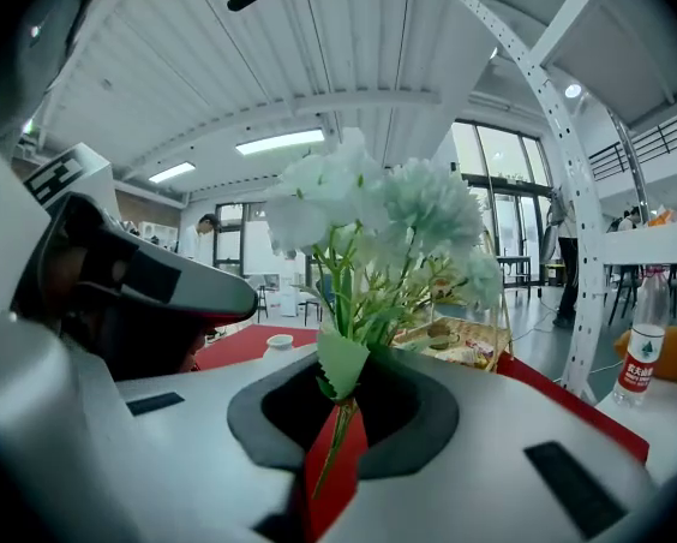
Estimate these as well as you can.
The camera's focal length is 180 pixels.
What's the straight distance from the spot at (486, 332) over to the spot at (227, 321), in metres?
Roughly 0.53 metres

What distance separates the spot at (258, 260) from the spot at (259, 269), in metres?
Roughly 0.21 metres

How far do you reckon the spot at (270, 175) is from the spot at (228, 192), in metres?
Roughly 1.14 metres

